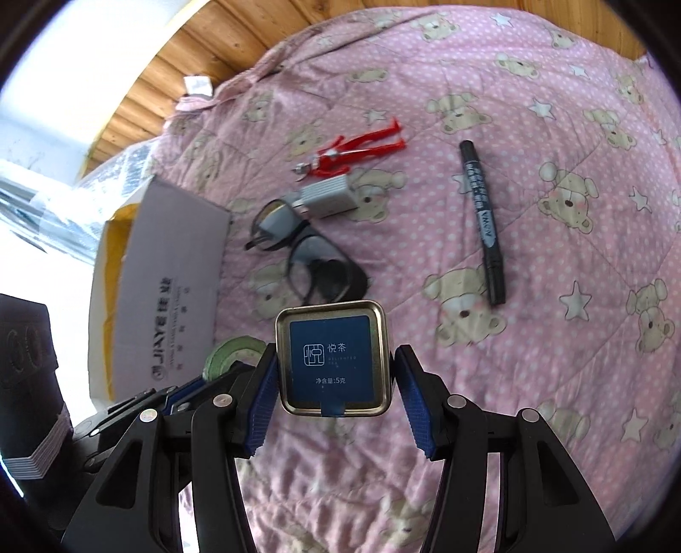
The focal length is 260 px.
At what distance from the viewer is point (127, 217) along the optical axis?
29.4 cm

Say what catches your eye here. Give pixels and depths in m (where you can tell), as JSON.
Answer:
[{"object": "gold tin", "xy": [334, 362], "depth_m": 0.102}, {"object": "box", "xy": [170, 289], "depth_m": 0.230}, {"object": "tape roll", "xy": [230, 353]}]

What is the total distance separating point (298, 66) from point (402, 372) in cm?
42.9

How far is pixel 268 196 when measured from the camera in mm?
284

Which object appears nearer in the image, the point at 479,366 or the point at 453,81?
the point at 479,366

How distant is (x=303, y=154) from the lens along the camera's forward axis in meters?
0.272

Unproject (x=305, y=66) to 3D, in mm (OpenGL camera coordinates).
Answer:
(-48, 325, -294)

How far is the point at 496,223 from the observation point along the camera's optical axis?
0.545 feet

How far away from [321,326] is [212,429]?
5.9 cm

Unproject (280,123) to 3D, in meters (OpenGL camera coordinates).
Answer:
(-0.078, 0.218, -0.308)

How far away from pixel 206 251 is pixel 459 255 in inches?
10.22

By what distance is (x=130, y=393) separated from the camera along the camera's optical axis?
176 millimetres

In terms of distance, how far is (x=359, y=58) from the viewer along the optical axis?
25.0 cm

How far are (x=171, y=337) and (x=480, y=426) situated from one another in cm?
27.3

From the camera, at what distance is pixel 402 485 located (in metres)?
0.154

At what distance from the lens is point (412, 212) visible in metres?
0.200

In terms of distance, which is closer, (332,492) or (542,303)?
(542,303)

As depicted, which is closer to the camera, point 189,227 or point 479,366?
point 479,366
